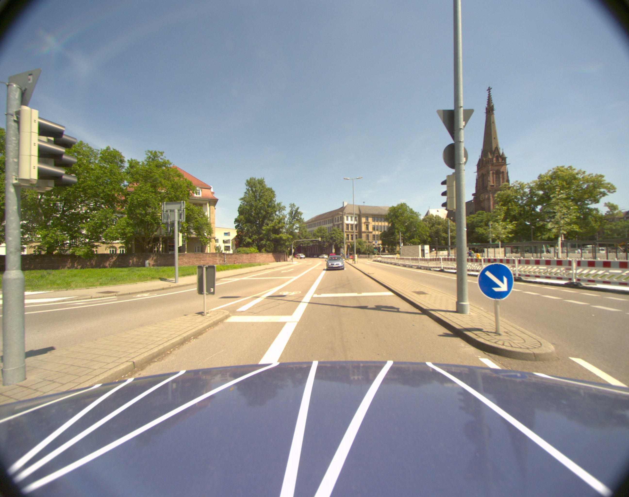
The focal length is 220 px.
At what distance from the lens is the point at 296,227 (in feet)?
185

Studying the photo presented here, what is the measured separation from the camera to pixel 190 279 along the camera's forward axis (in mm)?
16492

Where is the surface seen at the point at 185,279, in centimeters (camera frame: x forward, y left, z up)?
(1676, 992, -215)

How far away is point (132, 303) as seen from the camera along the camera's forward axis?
29.6 ft

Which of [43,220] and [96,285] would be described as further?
[43,220]

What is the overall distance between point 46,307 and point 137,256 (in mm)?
32975

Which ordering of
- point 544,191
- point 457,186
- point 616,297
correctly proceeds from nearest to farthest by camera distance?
point 457,186 → point 616,297 → point 544,191

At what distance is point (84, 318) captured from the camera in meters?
6.62

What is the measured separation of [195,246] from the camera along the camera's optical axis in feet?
169

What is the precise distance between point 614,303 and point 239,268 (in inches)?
1088

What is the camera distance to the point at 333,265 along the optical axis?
866 inches

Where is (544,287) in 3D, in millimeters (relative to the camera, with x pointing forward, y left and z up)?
(9784, -10116, -1624)

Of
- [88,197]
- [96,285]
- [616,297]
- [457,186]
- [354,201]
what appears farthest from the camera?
[88,197]

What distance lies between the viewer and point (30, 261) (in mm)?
30824

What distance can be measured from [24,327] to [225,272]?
16730mm

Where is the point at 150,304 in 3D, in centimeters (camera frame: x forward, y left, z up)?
(856, 640, -207)

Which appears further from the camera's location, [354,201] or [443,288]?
[354,201]

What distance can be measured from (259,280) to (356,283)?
765cm

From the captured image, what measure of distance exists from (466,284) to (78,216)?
176 feet

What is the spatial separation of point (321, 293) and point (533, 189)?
246ft

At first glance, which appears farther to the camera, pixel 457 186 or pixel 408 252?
pixel 408 252

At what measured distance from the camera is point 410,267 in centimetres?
2386

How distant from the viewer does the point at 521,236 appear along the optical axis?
58965 mm
